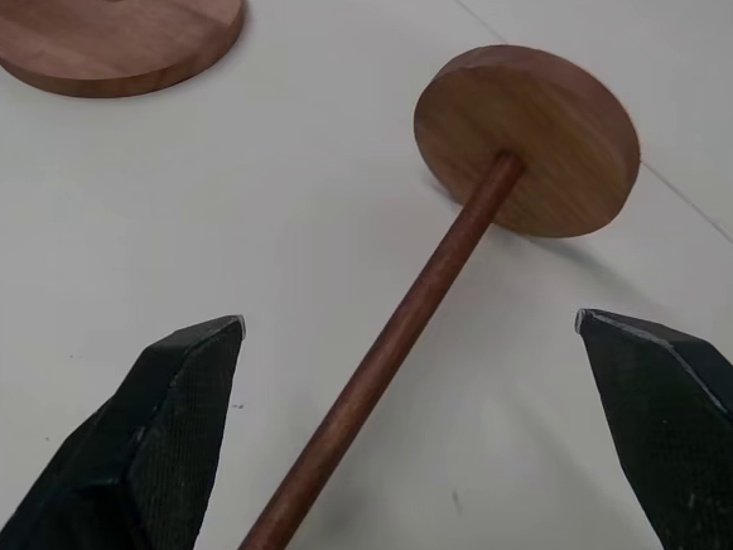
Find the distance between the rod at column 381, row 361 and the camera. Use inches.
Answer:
5.4 in
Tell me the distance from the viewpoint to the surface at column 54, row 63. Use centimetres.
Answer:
24.2 cm
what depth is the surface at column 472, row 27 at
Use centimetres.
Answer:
30.2 cm
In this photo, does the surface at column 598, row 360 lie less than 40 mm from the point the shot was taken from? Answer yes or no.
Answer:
no
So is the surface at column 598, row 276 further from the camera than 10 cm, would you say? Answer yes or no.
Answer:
yes
